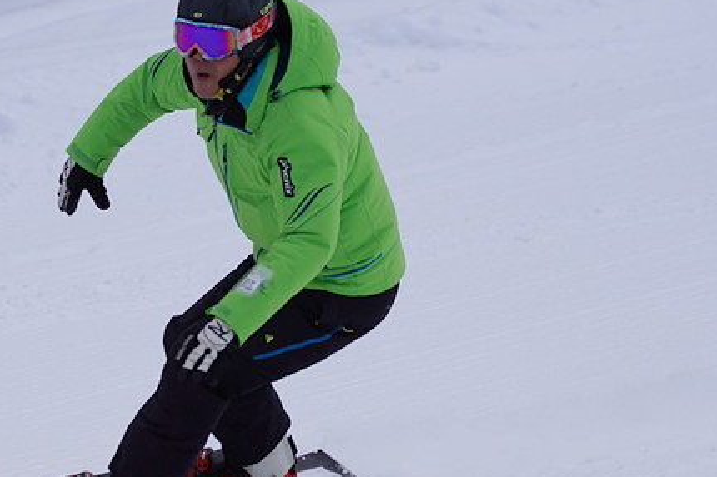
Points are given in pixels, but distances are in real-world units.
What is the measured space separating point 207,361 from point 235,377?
0.85m

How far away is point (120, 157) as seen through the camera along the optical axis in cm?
1442

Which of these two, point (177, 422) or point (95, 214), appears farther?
point (95, 214)

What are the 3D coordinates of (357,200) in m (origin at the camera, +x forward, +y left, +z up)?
(6.87, 0.00, 0.10)

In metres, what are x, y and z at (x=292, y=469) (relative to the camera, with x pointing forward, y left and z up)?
(7.81, 0.19, -0.68)

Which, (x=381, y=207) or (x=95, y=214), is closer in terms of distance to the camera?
(x=381, y=207)

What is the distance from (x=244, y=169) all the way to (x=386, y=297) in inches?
29.6

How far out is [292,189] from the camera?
6186 millimetres

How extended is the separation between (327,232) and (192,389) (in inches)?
31.0

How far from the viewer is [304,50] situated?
641 centimetres

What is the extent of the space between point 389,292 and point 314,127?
3.63 feet

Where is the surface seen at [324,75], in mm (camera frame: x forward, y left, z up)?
(6425, 83, 393)

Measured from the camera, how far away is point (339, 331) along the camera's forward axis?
7106mm

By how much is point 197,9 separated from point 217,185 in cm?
745

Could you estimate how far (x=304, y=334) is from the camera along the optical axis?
6.96 metres

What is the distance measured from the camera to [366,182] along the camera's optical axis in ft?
22.7

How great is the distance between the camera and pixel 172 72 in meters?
7.29

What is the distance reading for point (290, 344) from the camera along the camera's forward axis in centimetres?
692

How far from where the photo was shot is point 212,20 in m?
6.24

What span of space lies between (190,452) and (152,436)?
0.11 meters
